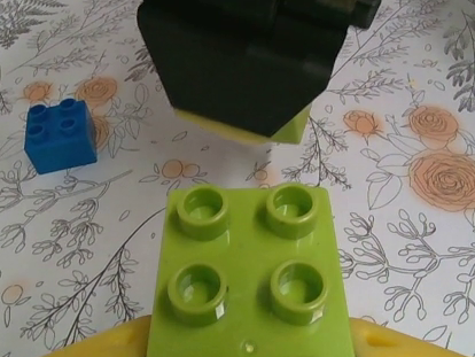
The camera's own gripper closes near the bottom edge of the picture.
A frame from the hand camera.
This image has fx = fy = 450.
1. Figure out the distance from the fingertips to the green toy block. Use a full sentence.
The green toy block sits 0.03 meters from the gripper's fingertips.
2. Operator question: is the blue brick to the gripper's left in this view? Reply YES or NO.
YES
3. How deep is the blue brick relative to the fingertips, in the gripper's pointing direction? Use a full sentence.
Counting only the direction the gripper points, the blue brick is ahead of the jaw tips by 0.15 meters.
